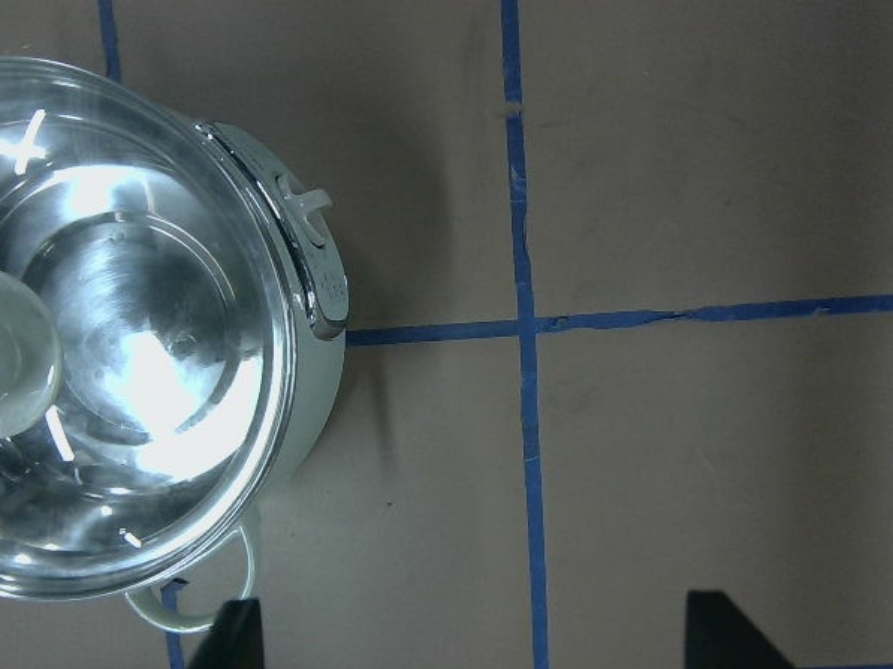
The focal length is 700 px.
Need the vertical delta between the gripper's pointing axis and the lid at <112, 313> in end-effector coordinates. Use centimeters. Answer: up by 5.7
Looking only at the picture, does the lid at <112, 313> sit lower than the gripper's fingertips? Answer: no
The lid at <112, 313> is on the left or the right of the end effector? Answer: left
